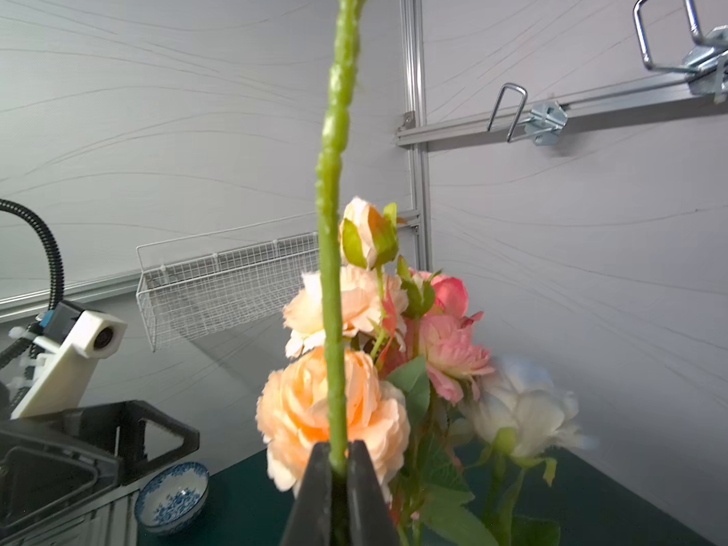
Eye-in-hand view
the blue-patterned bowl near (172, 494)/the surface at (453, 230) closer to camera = blue-patterned bowl near (172, 494)
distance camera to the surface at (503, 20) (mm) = 587
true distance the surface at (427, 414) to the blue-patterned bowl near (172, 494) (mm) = 632
